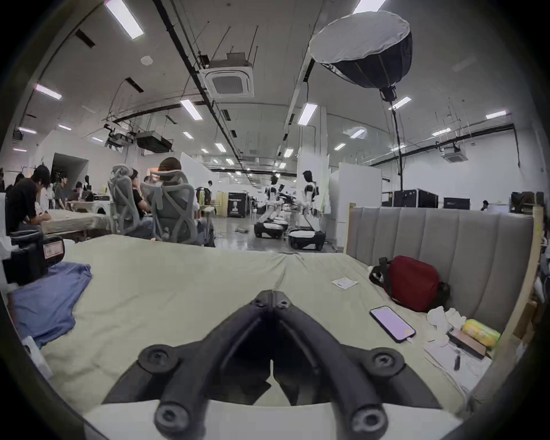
> What's the distance between the surface at (x=272, y=194) and the surface at (x=391, y=145)? Tell me briefly.
roughly 697 cm
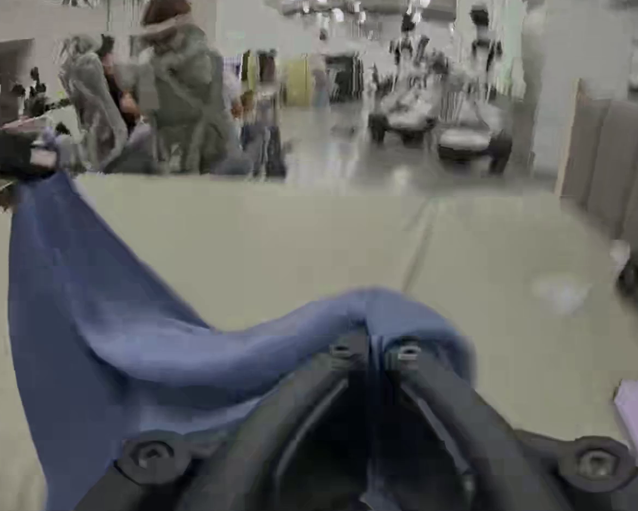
> What's the distance between the surface at (x=373, y=49) and the surface at (x=153, y=5)? Tell me briefly.
roughly 660 cm
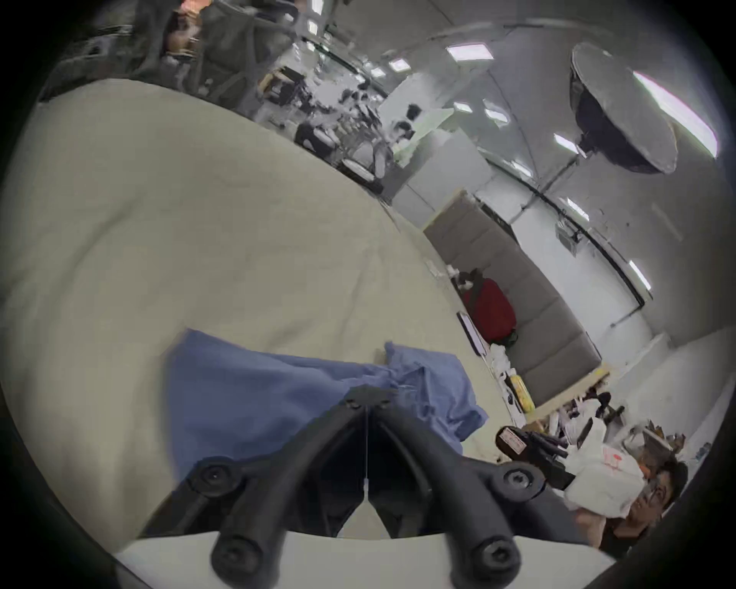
> What's the distance between the surface at (x=548, y=261) and the surface at (x=477, y=130)? Tell me briefly.
roughly 467 cm
